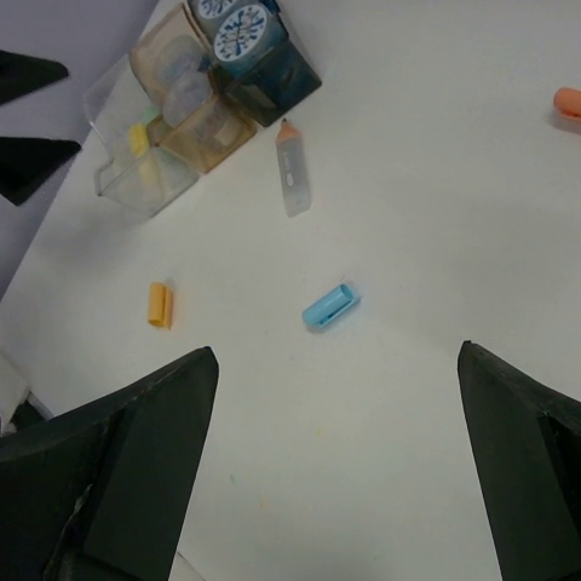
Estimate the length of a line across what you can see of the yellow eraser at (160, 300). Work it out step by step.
Real size ≈ 4.2 cm
Endpoints: (160, 283), (160, 327)
Size in the image = 327 - 283 = 44 px
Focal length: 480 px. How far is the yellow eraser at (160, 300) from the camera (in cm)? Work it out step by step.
Depth = focal length * real size / size in the image = 480 * 4.2 / 44 = 45.8 cm
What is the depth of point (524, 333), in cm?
30.6
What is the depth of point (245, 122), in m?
0.464
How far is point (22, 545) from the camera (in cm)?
6.2
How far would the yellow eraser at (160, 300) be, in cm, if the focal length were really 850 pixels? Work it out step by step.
Depth = focal length * real size / size in the image = 850 * 4.2 / 44 = 81.1 cm
